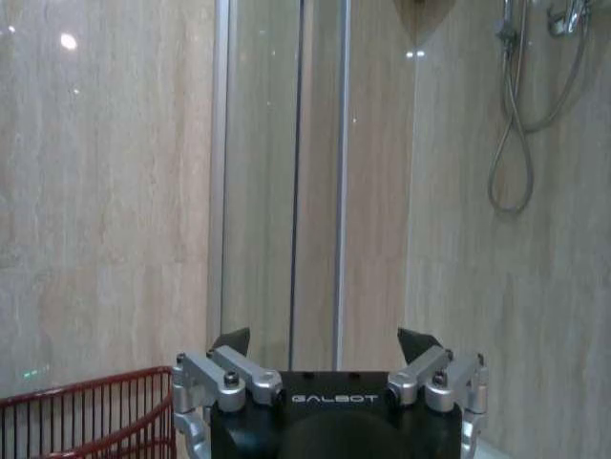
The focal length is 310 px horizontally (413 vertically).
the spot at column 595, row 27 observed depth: 87 centimetres
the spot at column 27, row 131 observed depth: 65 centimetres
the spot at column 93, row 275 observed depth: 72 centimetres
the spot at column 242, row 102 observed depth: 87 centimetres
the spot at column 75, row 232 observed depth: 70 centimetres
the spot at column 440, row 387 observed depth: 13 centimetres
